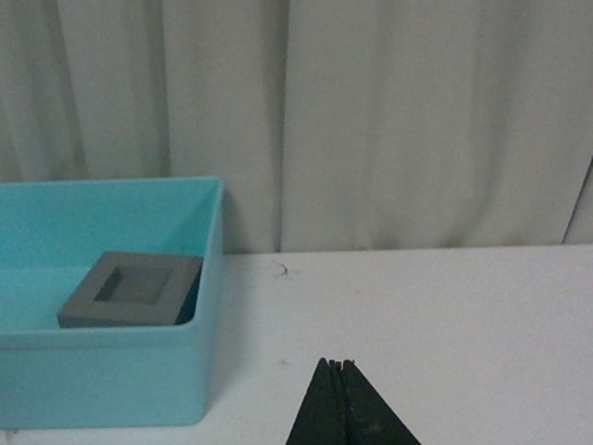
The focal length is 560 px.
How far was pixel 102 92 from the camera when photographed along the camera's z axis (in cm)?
51.0

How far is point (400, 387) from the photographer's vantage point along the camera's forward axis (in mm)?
450

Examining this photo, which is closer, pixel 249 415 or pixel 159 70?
pixel 249 415

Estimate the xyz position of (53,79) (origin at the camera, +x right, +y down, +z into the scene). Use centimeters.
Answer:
(-22.8, -13.4, 51.2)

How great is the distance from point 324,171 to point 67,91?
262 mm

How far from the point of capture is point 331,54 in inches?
19.63

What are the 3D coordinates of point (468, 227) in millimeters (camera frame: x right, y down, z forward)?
(192, 6, 631)

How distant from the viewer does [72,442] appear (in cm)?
39.4

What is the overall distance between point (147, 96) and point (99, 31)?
7.0 centimetres

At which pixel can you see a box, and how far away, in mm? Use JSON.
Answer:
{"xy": [74, 377], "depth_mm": 370}

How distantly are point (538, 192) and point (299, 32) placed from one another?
30.8 cm

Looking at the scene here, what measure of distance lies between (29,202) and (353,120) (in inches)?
13.22

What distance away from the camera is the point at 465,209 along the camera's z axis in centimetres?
61.8

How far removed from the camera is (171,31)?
1.568 ft

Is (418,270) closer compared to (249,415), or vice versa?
(249,415)

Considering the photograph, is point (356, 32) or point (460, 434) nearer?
point (460, 434)

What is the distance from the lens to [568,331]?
0.51 m

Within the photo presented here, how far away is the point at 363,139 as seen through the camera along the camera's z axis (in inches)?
21.60
